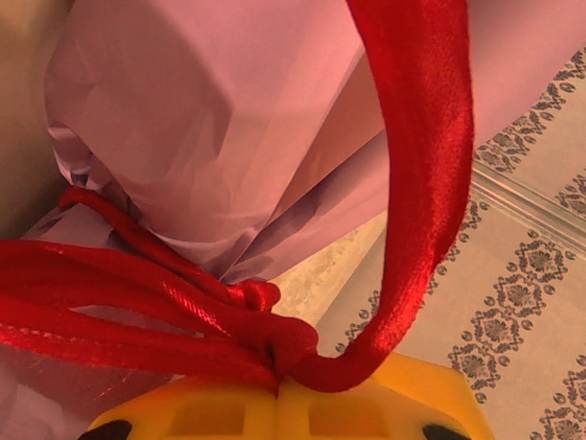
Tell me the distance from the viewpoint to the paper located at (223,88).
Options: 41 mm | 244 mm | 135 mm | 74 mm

74 mm

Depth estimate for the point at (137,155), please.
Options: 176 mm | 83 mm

83 mm

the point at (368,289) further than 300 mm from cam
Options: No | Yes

Yes

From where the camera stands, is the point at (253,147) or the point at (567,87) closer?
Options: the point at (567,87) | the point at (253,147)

the point at (253,147)

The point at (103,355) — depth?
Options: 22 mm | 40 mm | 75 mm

75 mm

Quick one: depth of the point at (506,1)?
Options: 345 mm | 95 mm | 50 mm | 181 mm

95 mm

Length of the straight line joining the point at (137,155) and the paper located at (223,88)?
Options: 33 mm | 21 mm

21 mm

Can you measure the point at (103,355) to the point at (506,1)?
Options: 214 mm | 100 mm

100 mm

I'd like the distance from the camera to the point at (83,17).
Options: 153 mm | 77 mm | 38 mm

77 mm

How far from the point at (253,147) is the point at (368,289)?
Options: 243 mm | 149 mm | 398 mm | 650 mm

650 mm

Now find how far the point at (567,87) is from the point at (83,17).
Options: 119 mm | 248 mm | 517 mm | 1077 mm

517 mm

